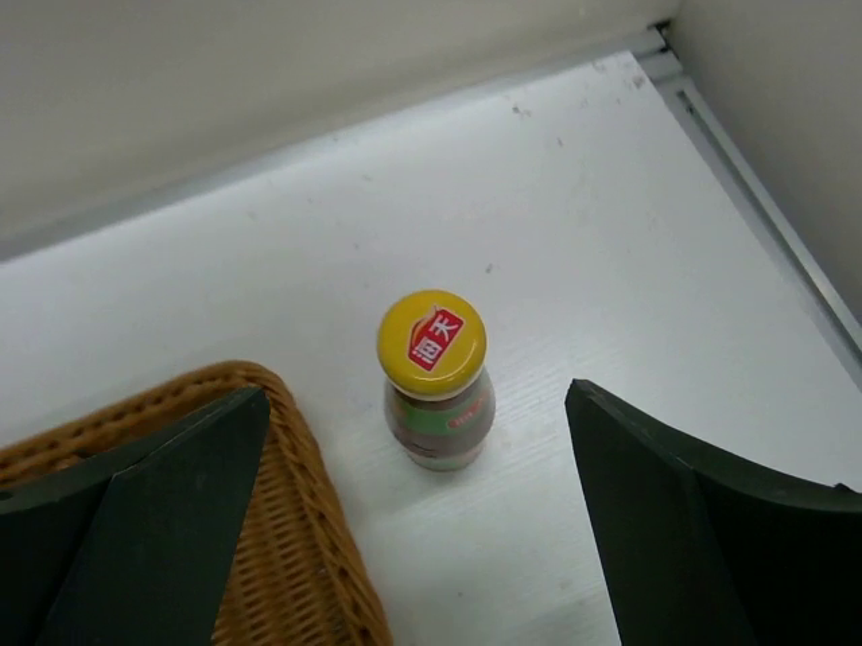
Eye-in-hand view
which closer to hand, the wicker tray near (298, 588) or the yellow cap near (433, 342) = yellow cap
